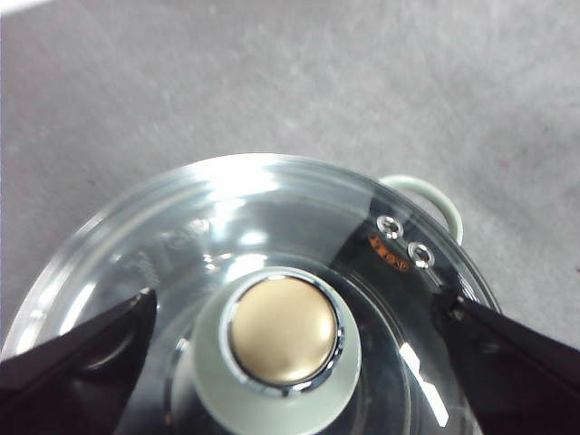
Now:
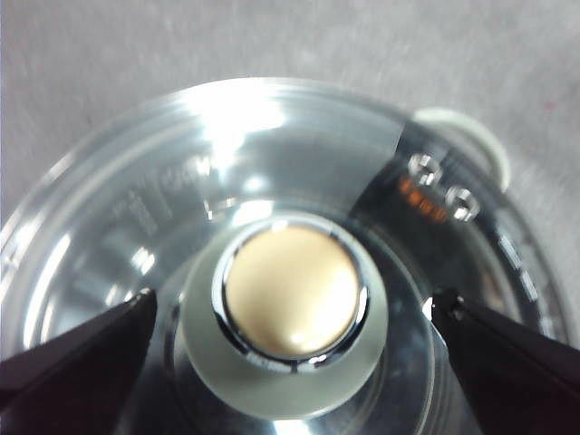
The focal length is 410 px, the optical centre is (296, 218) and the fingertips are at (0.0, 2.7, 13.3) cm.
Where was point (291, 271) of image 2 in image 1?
[283, 314]
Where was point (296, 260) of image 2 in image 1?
[286, 305]
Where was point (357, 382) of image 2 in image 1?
[338, 407]
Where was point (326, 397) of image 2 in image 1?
[313, 419]
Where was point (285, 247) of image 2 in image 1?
[278, 295]
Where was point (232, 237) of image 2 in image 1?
[236, 286]
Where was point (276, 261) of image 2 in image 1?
[271, 306]
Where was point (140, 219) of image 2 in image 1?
[145, 274]
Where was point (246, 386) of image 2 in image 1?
[245, 409]
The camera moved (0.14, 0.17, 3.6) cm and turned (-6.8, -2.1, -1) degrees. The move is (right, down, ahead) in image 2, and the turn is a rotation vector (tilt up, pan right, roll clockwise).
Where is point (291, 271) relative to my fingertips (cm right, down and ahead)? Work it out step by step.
Match in image 1: (283, 314)
Lens distortion: small
Corrected for the turn = (283, 314) rotated by (6.8, 2.1, 1) degrees = (297, 264)
Parallax in y = 264 − 271 = -7 px, too small to triangulate
Estimated depth ≈ 12.0 cm
Right of the camera = (x − centre x) × depth / focal length = (291 − 296) × 12.0 / 410 = -0.1 cm
Down from the camera = (y − centre y) × depth / focal length = (271 − 218) × 12.0 / 410 = 1.6 cm
From the fingertips = (right, down, depth) − fingertips = (-0.1, 1.6, 12.0) − (0.0, 2.7, 13.3) = (-0.1, -1.1, -1.3) cm
Between the fingers? maybe
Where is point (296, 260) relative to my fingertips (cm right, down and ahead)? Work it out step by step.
Match in image 1: (286, 305)
Lens distortion: small
Corrected for the turn = (286, 305) rotated by (6.8, 2.1, 1) degrees = (300, 255)
Parallax in y = 255 − 260 = -5 px, too small to triangulate
Estimated depth ≈ 12.2 cm
Right of the camera = (x − centre x) × depth / focal length = (296 − 296) × 12.2 / 410 = 0.0 cm
Down from the camera = (y − centre y) × depth / focal length = (260 − 218) × 12.2 / 410 = 1.2 cm
From the fingertips = (right, down, depth) − fingertips = (0.0, 1.2, 12.2) − (0.0, 2.7, 13.3) = (0.0, -1.5, -1.1) cm
Between the fingers? maybe
